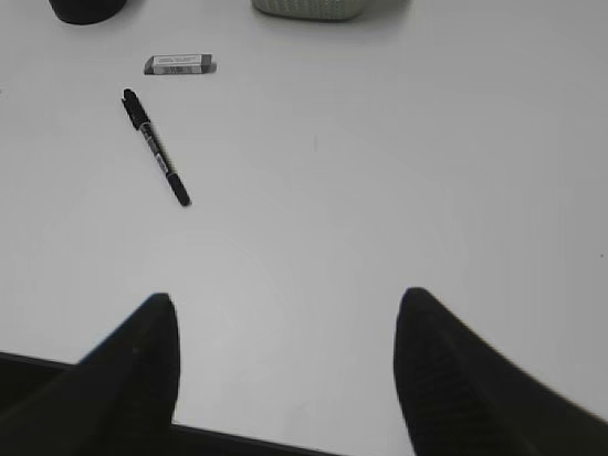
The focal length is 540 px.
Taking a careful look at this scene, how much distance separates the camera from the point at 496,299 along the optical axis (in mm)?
364

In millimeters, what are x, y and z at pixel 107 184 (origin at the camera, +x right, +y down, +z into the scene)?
(-158, -35, 435)

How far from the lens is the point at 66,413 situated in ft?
0.244

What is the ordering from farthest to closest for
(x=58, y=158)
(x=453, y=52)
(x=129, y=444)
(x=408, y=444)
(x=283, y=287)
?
1. (x=453, y=52)
2. (x=58, y=158)
3. (x=283, y=287)
4. (x=408, y=444)
5. (x=129, y=444)

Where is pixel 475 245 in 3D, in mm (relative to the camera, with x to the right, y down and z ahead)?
(121, 12, 387)

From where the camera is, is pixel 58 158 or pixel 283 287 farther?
pixel 58 158

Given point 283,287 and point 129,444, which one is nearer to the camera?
point 129,444

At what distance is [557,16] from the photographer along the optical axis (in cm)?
51.5

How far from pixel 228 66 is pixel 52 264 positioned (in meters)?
0.236

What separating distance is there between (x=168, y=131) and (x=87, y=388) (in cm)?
40.5

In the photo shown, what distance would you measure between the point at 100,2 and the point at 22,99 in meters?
0.127

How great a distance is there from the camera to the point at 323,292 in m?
0.373

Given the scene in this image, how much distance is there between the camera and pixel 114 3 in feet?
1.801

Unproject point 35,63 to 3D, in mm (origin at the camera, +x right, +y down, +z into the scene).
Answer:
(-259, -159, 521)

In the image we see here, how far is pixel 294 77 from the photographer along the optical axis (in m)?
0.491

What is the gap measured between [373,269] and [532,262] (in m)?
0.108

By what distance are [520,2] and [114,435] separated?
1.854 feet

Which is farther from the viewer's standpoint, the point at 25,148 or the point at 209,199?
the point at 25,148

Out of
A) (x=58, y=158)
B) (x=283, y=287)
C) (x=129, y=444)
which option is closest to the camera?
(x=129, y=444)

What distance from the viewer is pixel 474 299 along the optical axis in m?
0.365

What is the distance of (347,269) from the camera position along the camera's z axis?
0.382 m

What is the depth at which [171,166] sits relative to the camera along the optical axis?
1.447 feet

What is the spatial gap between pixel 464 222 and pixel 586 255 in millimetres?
82
